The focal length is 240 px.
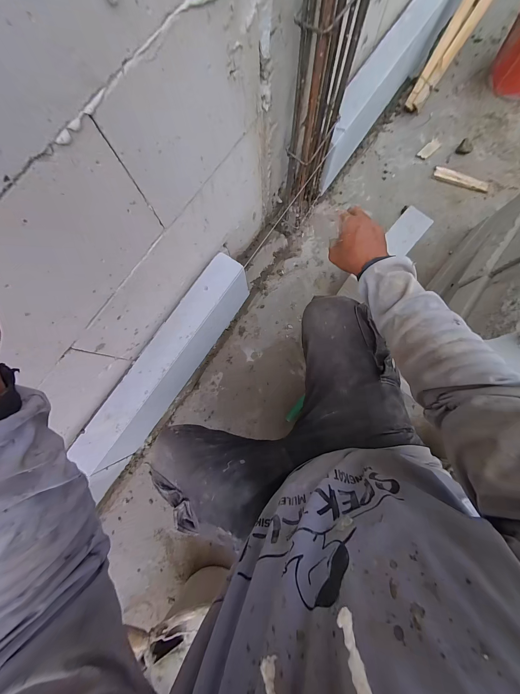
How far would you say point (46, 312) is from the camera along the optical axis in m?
0.347

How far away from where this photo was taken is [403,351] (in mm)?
322

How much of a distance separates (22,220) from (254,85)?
0.436 m

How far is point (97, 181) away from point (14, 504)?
13.40 inches

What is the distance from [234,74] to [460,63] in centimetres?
127.2

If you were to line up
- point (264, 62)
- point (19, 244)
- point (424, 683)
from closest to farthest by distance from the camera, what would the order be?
1. point (424, 683)
2. point (19, 244)
3. point (264, 62)

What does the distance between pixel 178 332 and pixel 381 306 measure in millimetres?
444

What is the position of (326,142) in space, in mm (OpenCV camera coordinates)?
(177, -546, 654)

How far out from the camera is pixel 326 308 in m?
0.466

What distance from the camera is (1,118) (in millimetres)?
209

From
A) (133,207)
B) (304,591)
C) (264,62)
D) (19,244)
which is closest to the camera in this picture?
(304,591)

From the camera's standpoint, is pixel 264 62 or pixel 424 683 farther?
pixel 264 62

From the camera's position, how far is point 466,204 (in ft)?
2.894

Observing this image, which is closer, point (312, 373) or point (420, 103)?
point (312, 373)

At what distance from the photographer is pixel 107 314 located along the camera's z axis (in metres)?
0.452

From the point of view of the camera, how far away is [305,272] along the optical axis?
33.56 inches

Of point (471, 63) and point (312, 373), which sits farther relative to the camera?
point (471, 63)

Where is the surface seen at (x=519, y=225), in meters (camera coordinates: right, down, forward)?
(0.546, -0.256, 0.517)

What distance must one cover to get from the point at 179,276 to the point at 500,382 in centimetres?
58.2

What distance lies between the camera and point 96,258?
368 mm

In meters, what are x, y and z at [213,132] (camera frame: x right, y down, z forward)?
(-0.078, -0.357, 0.408)

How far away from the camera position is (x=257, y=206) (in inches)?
27.61

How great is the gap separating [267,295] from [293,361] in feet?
0.794
